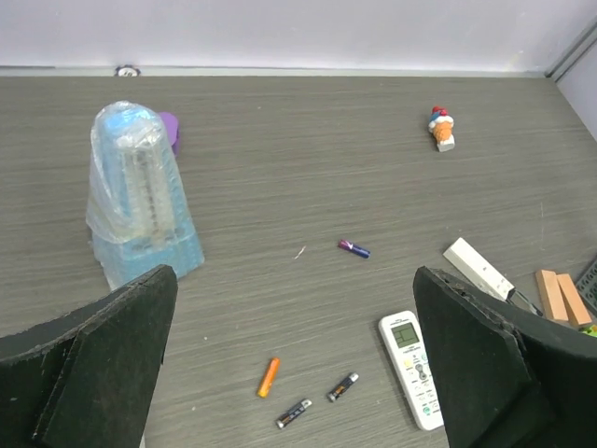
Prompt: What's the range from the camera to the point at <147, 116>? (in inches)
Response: 13.0

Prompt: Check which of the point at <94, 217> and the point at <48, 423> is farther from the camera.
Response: point at <94, 217>

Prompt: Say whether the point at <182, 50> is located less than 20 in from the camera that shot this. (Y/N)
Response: N

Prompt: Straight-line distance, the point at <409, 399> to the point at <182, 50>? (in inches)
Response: 23.6

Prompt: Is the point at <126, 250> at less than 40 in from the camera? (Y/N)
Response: Y

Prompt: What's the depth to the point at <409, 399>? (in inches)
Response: 17.8

